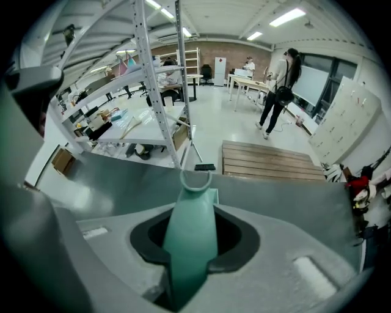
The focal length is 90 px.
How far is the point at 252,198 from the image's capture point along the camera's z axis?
624 mm

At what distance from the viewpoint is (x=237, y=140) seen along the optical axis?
147.7 centimetres

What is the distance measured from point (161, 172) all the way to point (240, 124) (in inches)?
70.08

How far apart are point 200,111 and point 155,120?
5.552ft

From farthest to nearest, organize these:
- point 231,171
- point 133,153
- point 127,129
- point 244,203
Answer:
point 133,153 → point 231,171 → point 127,129 → point 244,203

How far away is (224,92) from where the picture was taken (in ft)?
10.869

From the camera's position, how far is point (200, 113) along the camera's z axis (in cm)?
210.6

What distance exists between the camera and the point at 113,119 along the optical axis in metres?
0.893

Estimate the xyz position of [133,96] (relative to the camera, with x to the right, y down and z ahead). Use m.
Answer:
(-3.180, -3.094, 3.650)

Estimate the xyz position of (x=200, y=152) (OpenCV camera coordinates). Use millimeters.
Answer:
(43, -62, 1325)

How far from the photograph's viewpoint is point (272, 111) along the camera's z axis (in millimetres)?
2338

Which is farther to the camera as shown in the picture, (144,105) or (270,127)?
(144,105)

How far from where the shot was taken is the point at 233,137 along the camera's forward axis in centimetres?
152.2

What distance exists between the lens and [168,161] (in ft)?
3.380

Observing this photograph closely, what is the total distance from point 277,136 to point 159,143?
214.3 centimetres

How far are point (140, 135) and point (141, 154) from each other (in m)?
0.476

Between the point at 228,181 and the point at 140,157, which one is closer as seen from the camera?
the point at 228,181

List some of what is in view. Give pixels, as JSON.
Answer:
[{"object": "teal handle", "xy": [188, 256]}]
